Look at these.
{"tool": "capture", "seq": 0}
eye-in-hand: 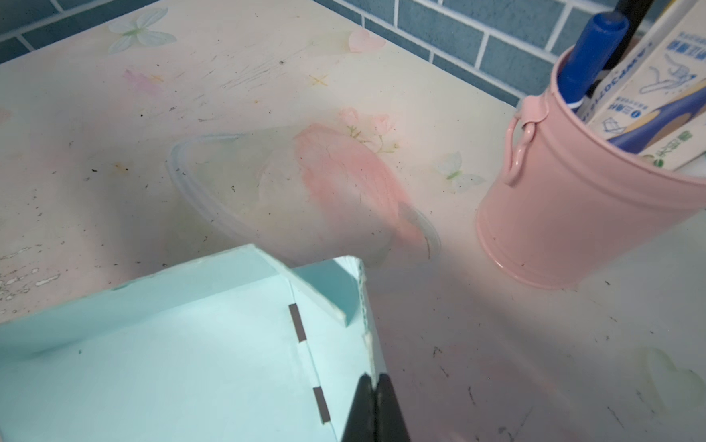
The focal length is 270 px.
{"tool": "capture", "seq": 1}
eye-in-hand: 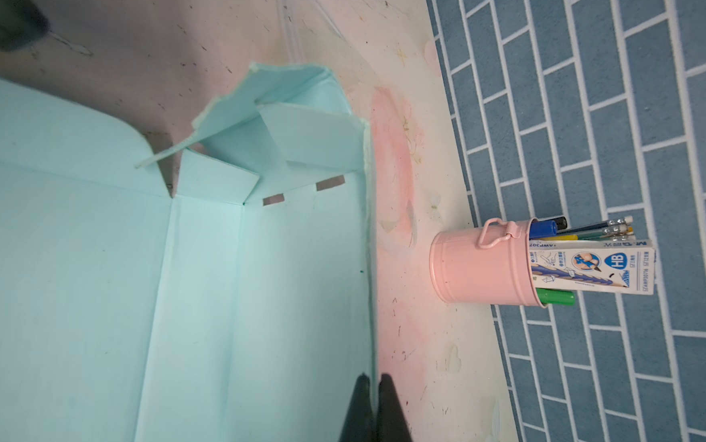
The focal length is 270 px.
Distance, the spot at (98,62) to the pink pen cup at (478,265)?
Around 0.340m.
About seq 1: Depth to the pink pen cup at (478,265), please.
0.302m or so.
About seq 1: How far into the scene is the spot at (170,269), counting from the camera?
About 0.155m.
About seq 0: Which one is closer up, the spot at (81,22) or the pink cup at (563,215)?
The pink cup at (563,215) is in front.
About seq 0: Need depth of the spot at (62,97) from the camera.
0.352m, roughly.
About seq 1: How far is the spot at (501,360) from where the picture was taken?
Maybe 0.469m.
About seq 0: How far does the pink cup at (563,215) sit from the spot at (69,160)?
0.430m or so.
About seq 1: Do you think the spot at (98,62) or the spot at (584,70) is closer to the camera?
The spot at (98,62), I think.
